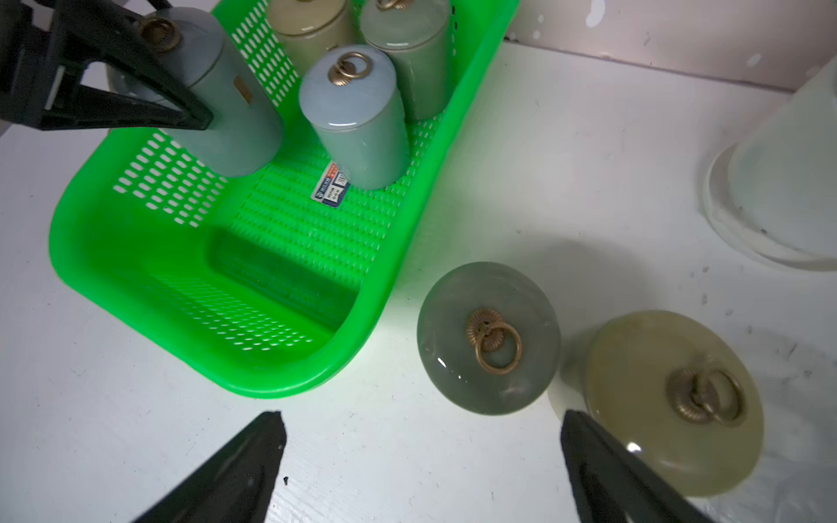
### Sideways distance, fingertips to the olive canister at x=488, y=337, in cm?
3.5 centimeters to the right

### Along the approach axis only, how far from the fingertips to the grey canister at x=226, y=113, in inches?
about 6.6 inches

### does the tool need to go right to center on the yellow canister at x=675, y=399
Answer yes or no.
yes

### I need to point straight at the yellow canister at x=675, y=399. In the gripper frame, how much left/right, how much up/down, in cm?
11.7 centimeters to the right, 2.6 centimeters down

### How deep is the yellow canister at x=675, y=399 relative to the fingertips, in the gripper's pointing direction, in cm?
about 3.2 centimeters

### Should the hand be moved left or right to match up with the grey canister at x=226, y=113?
left

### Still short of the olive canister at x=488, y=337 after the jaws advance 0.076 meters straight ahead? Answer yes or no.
no

